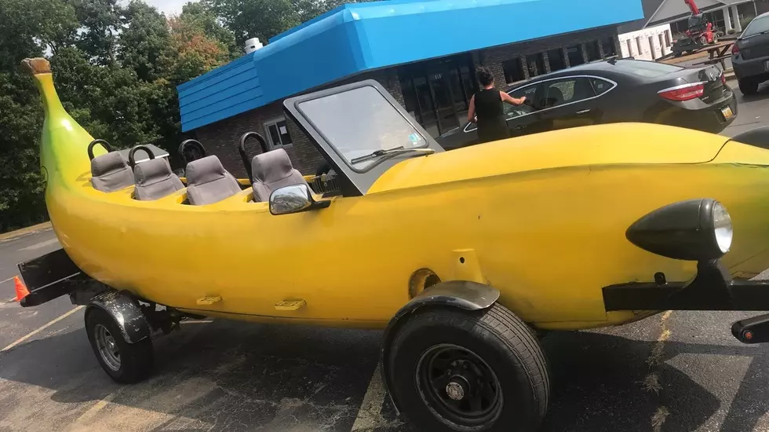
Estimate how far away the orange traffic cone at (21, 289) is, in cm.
780.9
